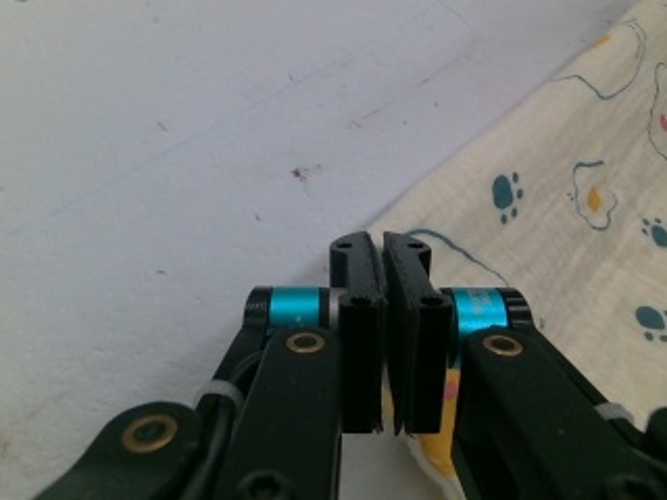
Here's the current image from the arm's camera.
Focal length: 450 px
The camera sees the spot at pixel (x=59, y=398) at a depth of 12.2 centimetres.
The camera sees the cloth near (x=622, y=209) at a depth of 19.9 centimetres.
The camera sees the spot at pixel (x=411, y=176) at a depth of 19.1 centimetres.
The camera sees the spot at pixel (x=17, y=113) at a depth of 16.9 centimetres.
